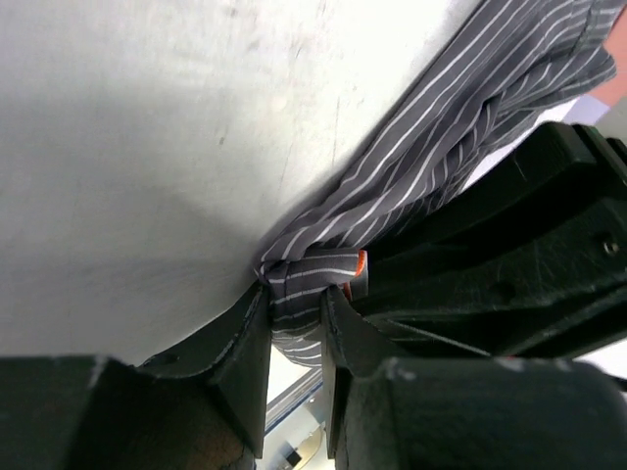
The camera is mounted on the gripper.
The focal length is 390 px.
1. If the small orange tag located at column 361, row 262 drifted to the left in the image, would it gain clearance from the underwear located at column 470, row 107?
yes
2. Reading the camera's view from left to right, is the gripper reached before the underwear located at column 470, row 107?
yes
